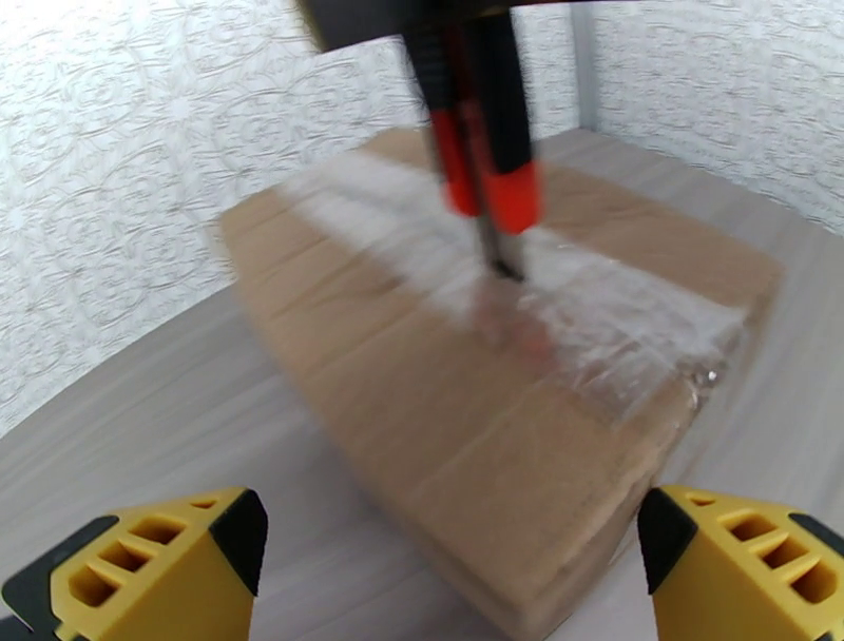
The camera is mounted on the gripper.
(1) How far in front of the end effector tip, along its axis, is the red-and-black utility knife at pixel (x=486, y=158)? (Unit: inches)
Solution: Approx. 2 in.
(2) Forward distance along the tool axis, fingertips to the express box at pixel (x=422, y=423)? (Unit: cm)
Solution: Approx. 2 cm.
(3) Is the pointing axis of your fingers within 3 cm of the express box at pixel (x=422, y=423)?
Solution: Yep.
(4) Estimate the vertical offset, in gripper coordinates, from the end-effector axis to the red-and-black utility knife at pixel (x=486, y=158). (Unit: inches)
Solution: 3 in up.
